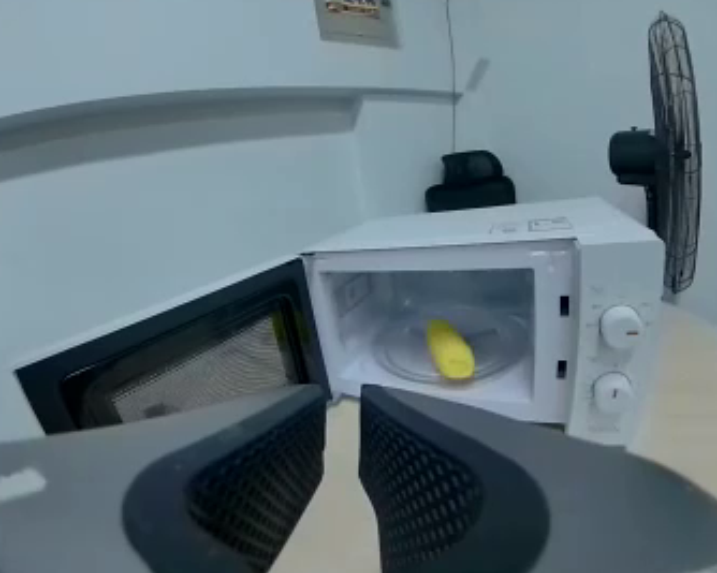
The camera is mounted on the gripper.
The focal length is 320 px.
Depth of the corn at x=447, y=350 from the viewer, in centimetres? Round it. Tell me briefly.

The corn at x=447, y=350 is at a depth of 44 centimetres.

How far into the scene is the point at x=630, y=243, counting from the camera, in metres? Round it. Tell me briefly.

The range from the camera to the point at x=630, y=243 is 0.24 metres.

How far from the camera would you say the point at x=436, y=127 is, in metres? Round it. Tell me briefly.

In this image, the depth of the point at x=436, y=127 is roughly 1.47 metres.

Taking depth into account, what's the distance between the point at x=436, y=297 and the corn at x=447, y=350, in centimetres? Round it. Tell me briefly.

The point at x=436, y=297 and the corn at x=447, y=350 are 26 centimetres apart.

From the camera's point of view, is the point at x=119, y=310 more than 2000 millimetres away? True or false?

False

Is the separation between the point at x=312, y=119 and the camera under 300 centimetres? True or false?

True

